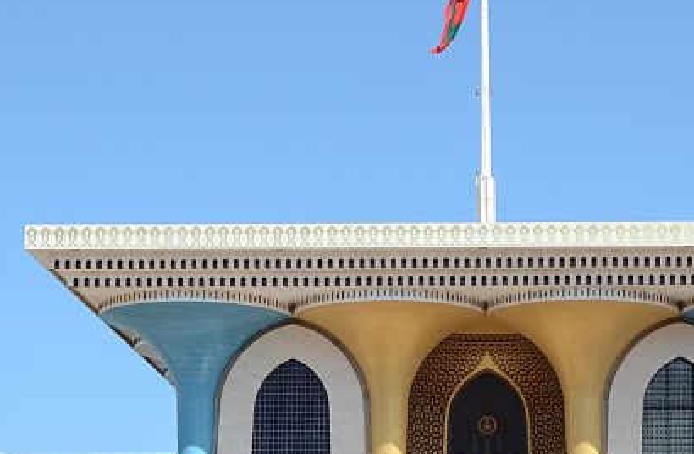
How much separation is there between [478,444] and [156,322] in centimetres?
1116

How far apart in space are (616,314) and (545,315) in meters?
2.10

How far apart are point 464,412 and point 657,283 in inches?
347

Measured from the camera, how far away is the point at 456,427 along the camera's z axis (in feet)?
183

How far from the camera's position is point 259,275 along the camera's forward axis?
50915 mm

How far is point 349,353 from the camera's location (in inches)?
2087

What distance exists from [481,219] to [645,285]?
6183 millimetres

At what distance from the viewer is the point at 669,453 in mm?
52043

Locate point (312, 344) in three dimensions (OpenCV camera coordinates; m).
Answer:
(-1.05, 3.55, 53.15)

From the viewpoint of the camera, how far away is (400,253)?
50.5 meters

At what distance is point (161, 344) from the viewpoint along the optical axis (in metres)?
52.8

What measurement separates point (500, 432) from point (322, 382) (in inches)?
252

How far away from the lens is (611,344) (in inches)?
2049

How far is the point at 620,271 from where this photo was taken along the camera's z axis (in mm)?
50179

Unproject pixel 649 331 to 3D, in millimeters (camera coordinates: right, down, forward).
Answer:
(9056, 3110, 52289)

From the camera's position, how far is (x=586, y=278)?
5048 centimetres

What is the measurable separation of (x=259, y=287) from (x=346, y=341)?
3.46m

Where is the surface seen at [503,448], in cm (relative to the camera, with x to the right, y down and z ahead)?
(496, 701, 5543)
